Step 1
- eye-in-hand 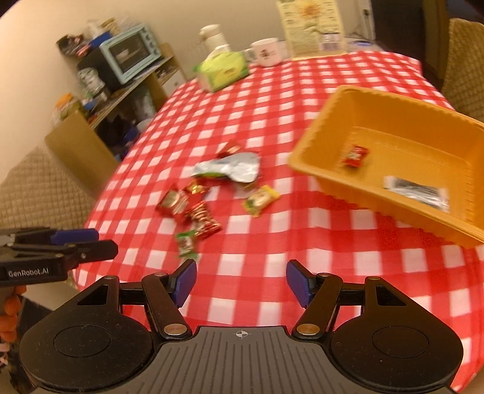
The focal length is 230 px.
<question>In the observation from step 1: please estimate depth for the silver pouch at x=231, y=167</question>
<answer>319 mm</answer>
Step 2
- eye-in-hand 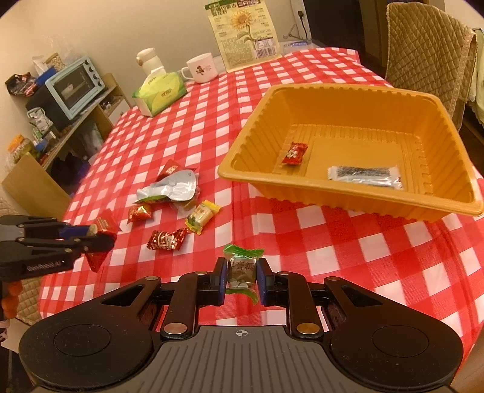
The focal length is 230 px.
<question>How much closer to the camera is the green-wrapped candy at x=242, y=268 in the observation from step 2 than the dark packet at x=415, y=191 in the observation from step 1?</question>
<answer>69 mm</answer>
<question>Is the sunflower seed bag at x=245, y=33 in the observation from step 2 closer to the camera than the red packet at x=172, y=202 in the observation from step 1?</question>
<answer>No</answer>
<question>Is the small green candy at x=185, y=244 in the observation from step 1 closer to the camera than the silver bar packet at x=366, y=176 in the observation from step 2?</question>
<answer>No</answer>
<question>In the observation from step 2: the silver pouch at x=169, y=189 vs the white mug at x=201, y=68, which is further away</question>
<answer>The white mug</answer>
